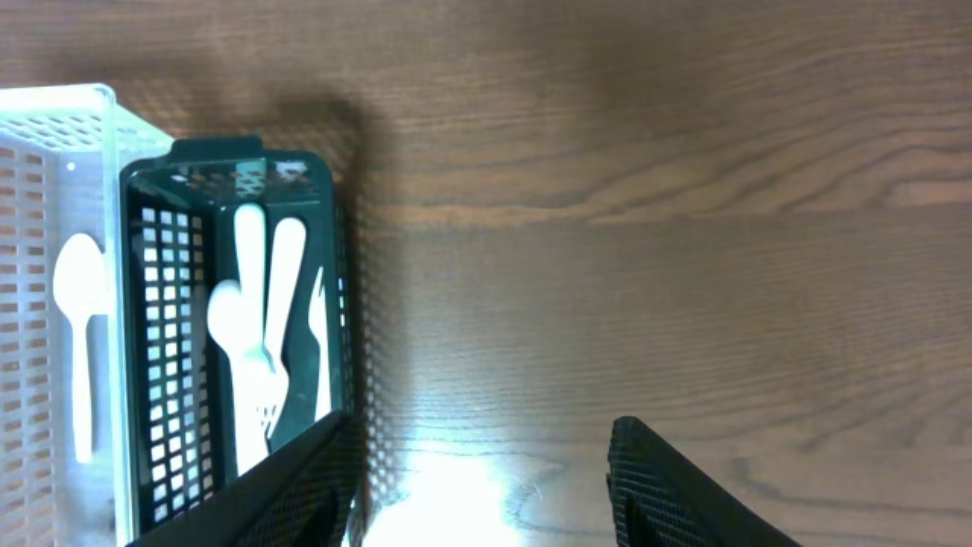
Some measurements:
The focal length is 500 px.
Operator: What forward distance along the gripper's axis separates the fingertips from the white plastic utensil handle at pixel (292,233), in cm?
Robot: 26.4
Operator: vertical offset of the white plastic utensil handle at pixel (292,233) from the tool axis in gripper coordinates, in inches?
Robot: down 2.1
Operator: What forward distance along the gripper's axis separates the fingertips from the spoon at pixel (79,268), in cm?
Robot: 25.7
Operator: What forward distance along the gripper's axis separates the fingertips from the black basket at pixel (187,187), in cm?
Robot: 23.8
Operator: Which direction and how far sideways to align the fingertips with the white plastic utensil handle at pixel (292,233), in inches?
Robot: left 5.5
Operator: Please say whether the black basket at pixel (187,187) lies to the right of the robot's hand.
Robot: no
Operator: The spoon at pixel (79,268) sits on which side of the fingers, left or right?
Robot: left
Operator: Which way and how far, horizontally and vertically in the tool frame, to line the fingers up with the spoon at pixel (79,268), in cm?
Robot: left 30.0, down 7.7
